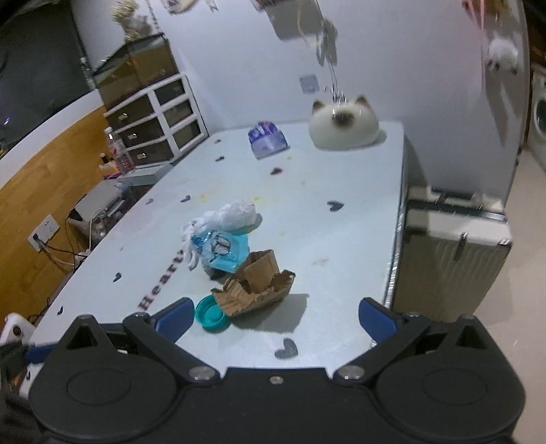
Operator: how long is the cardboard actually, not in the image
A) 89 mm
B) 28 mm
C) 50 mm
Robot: A
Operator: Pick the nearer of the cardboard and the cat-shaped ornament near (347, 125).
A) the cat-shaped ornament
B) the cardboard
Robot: B
